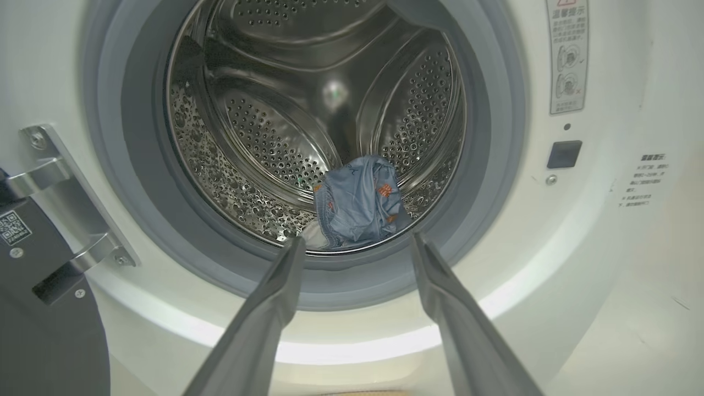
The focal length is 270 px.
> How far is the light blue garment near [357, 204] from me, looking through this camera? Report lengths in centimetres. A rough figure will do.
Around 37 cm
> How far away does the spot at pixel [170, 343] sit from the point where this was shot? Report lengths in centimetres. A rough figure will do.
Around 32 cm
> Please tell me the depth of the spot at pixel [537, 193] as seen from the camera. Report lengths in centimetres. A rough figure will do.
Around 22 cm
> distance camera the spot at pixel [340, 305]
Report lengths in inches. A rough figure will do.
Around 12 in
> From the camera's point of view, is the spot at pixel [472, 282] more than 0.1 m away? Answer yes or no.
Yes
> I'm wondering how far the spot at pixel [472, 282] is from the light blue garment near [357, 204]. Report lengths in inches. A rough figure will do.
Around 7 in
